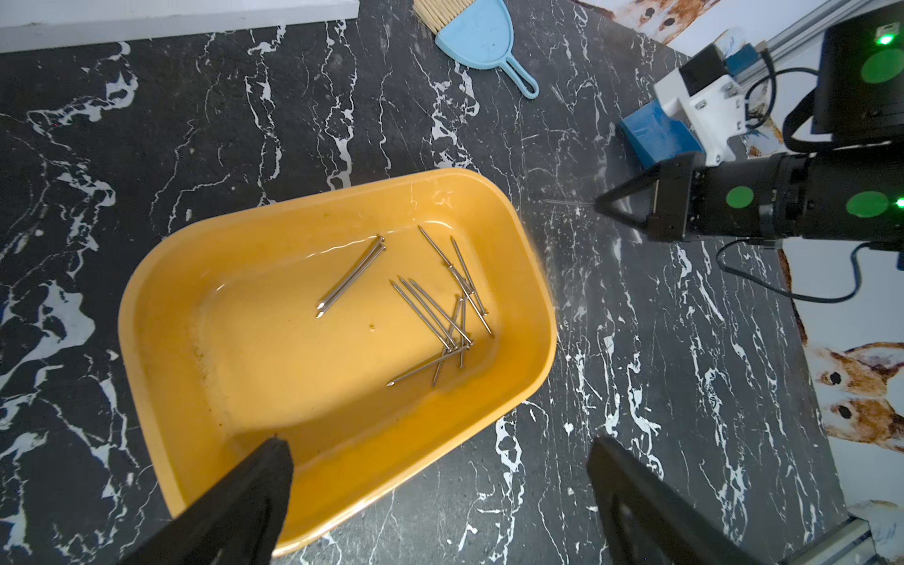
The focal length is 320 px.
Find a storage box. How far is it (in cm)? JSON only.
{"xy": [273, 352], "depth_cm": 22.0}
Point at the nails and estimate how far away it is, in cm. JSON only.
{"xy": [450, 355], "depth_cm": 26.2}
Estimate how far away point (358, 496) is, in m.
0.17
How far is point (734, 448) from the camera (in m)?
0.38
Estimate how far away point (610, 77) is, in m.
0.44
